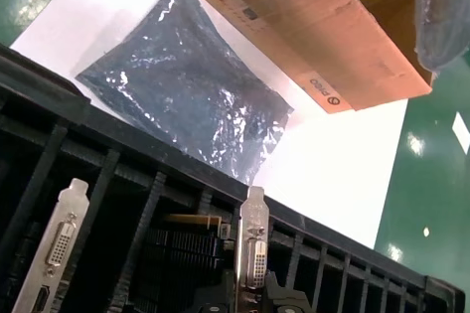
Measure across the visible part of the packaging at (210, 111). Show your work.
Actual size: about 22.8 cm
Edges: (133, 31), (261, 163)
Size in pixels = sqrt((261 - 133)^2 + (163 - 31)^2) = 184 px
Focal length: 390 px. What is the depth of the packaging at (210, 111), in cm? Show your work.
Depth = focal length * actual size / size in pixels = 390 * 22.8 / 184 = 48.3 cm
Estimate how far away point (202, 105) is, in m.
0.468
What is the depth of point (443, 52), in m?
0.254
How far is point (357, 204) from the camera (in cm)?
64.9
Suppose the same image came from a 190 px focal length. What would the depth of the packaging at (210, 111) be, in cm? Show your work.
Depth = focal length * actual size / size in pixels = 190 * 22.8 / 184 = 23.5 cm
